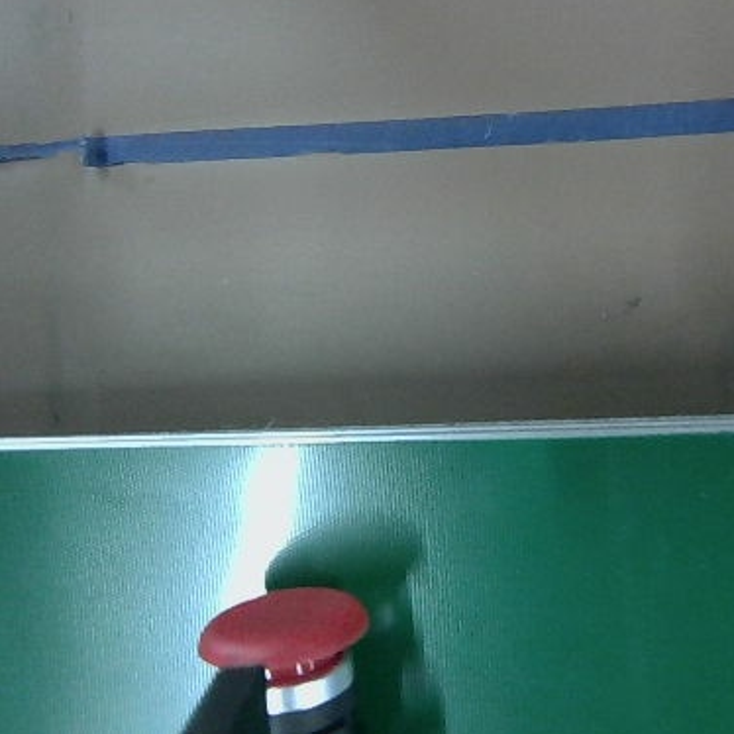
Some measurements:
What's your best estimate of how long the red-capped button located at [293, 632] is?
3.8cm
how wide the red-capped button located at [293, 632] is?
2.4cm
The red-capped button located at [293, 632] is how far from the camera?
21.8cm
